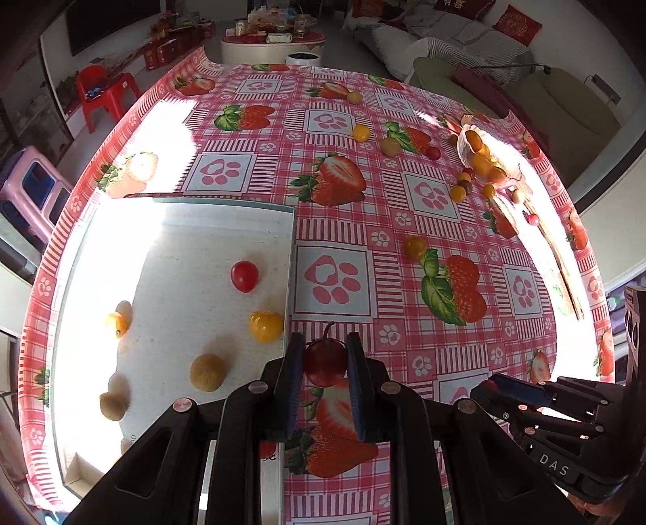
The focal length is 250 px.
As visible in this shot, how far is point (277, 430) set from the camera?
0.061m

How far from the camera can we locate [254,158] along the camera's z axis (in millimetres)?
259

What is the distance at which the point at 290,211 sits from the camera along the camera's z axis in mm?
197

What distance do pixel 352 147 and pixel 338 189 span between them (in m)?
0.085

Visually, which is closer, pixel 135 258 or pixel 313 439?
pixel 313 439

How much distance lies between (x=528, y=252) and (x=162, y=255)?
45.8cm

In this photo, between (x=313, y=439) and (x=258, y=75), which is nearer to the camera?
(x=313, y=439)

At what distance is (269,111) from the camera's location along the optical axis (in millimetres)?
304

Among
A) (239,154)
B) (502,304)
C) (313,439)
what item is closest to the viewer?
(313,439)

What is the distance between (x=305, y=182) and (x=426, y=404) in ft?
0.790

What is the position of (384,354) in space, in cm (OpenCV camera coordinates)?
(4.8, 6.4, 19.4)

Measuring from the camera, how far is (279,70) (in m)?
0.377

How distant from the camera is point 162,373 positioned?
15.2cm

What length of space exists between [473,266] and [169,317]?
0.307m

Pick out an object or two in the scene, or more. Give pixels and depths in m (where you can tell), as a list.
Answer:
- red tomato [244,276]: 0.181 m
- wooden stick [561,263]
- stem [327,330]: 0.192 m
- grey-edged white tray [289,259]: 0.209 m

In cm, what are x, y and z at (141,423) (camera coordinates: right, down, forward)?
(-14.6, 11.6, 13.0)

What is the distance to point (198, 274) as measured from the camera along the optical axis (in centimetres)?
19.1

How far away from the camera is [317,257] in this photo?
219 mm
